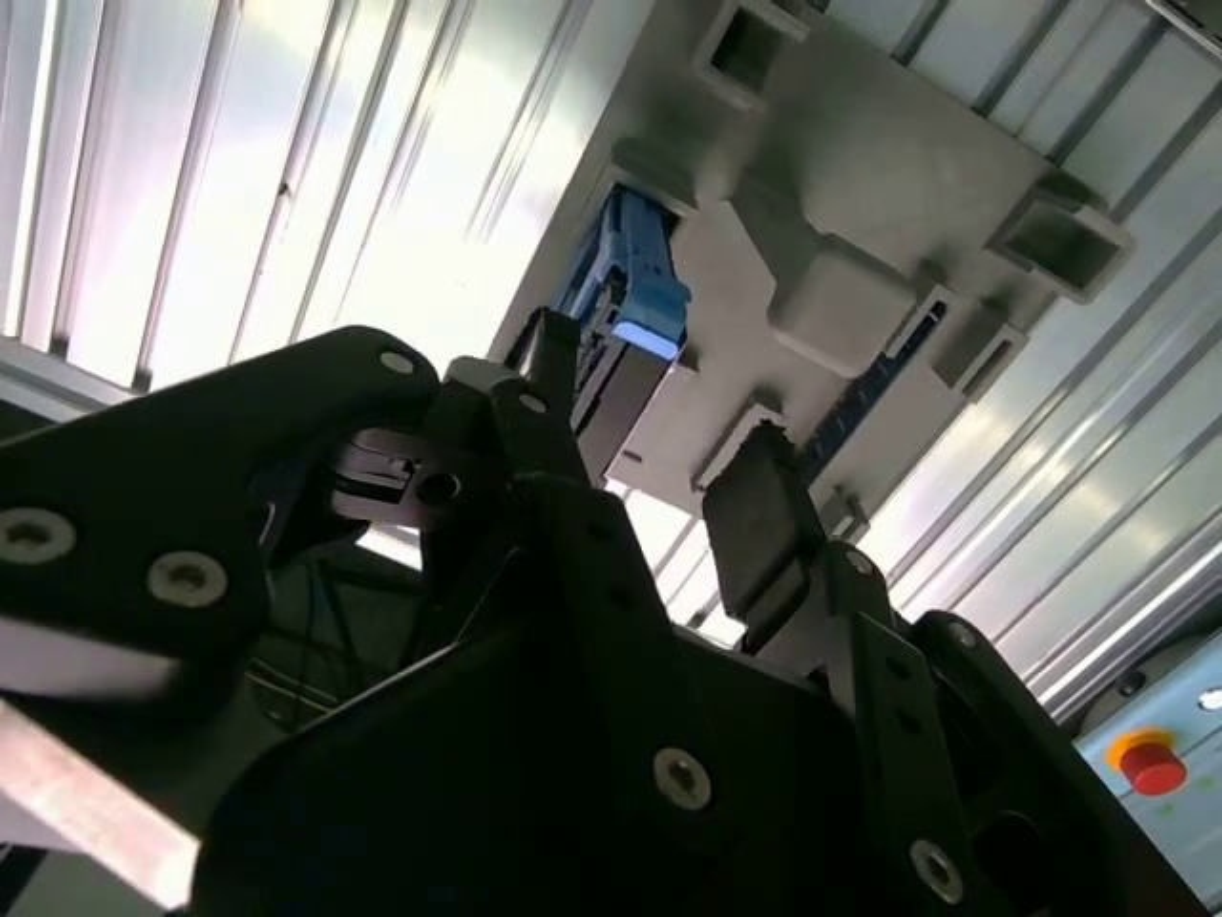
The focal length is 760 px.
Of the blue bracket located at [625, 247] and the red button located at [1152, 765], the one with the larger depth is the red button.
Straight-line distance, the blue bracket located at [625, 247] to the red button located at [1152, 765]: 42.1 centimeters.
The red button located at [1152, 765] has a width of 2.8 centimeters.
